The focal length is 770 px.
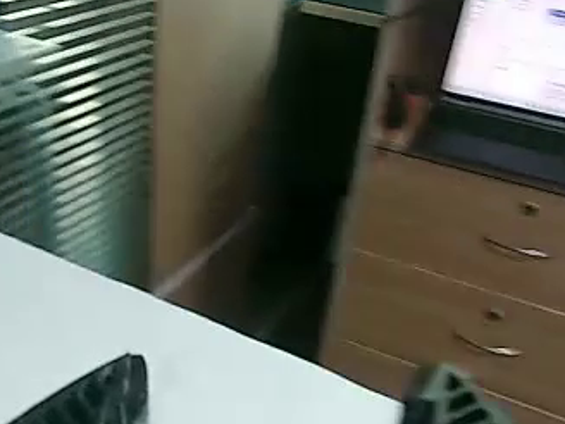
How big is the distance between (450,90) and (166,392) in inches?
47.21

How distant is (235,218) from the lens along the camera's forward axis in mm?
2161

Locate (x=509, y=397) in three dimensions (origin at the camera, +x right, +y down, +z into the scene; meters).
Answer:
(0.480, 0.396, 1.699)

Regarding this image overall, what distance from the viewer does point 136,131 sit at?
5.015 feet

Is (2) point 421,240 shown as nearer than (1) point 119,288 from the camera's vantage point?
No

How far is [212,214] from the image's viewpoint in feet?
6.549

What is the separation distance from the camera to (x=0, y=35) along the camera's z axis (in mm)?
1148

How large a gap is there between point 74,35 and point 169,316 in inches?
29.43

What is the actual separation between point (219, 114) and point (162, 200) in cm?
27.6

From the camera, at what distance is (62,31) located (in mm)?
1262

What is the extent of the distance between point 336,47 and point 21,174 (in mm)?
1320

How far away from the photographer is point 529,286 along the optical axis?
158.2cm

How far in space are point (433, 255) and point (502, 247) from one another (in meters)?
0.137

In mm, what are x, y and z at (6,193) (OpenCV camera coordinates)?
(-457, -31, 1251)

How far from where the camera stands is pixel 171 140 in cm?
166.5

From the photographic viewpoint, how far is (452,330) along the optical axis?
66.66 inches

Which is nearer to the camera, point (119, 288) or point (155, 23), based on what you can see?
point (119, 288)

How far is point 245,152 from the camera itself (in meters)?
2.073

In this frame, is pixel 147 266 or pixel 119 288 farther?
pixel 147 266

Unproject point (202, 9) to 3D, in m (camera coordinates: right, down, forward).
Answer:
(-0.166, -0.416, 1.623)

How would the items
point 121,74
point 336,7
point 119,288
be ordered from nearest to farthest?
1. point 119,288
2. point 121,74
3. point 336,7

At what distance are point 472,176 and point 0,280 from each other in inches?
41.13

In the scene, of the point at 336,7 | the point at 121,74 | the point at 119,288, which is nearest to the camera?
the point at 119,288
